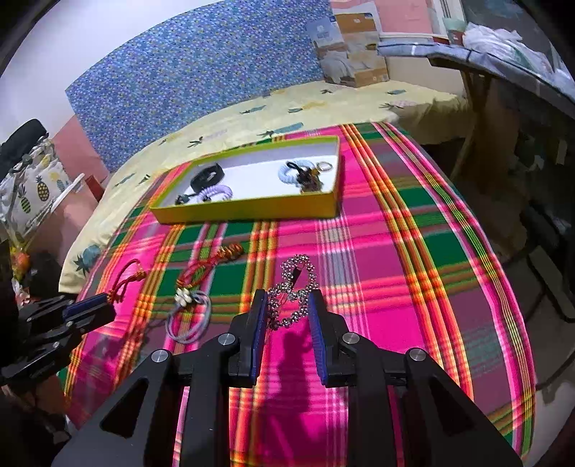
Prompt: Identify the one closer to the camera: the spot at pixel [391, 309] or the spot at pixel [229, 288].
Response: the spot at pixel [391, 309]

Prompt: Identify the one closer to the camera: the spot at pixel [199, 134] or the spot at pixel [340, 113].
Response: the spot at pixel [340, 113]

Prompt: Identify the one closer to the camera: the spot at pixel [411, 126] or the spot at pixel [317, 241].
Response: the spot at pixel [317, 241]

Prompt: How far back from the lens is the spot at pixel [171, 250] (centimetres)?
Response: 26.0 cm

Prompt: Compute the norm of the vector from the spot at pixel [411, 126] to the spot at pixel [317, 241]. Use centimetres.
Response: 71.8 cm

